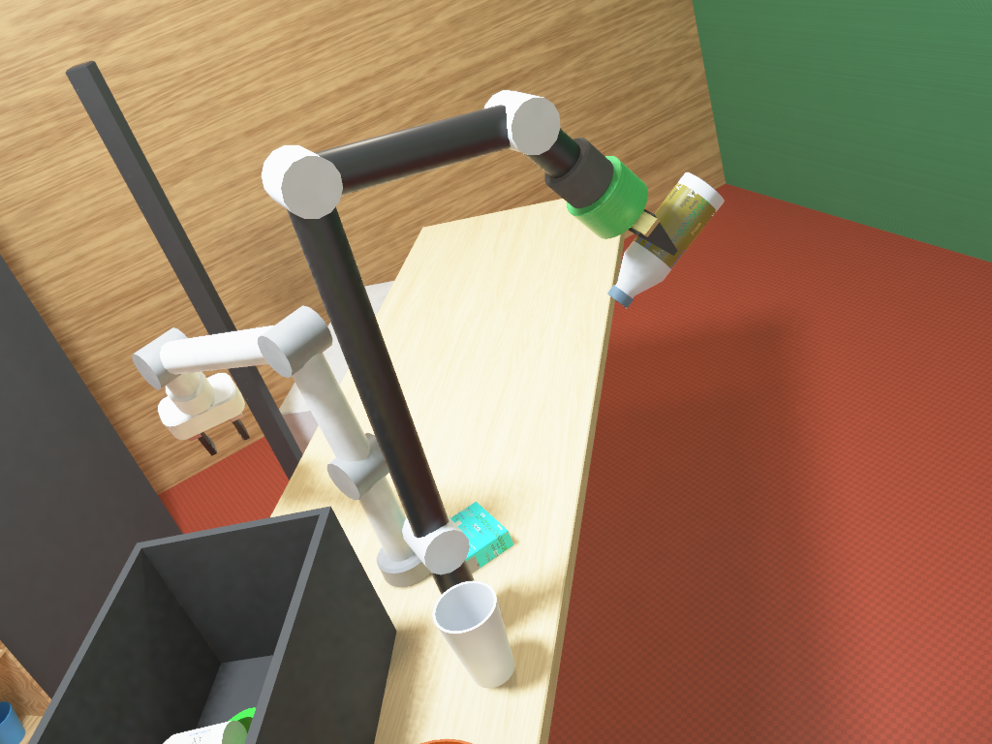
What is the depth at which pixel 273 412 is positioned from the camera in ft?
7.771

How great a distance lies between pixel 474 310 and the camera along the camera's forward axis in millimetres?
1865

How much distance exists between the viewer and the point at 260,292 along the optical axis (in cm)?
328.4

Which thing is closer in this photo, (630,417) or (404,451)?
(404,451)

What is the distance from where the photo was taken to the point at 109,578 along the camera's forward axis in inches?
108.39

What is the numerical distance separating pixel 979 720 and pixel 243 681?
1.418 m

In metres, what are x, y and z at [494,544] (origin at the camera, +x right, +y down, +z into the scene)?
(-0.002, 0.231, 1.257)

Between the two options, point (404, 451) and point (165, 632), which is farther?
point (165, 632)

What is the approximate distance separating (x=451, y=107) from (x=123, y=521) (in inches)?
70.01

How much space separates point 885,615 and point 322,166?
173.6cm

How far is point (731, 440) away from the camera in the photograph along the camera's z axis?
2.693m

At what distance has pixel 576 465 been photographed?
137.5 cm

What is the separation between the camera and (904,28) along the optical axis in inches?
112.82

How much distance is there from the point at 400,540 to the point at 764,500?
1.473 m

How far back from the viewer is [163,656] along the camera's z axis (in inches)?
44.83

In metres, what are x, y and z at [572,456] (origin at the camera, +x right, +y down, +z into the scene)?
(0.113, 0.125, 1.395)

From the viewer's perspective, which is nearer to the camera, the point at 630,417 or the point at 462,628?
the point at 462,628
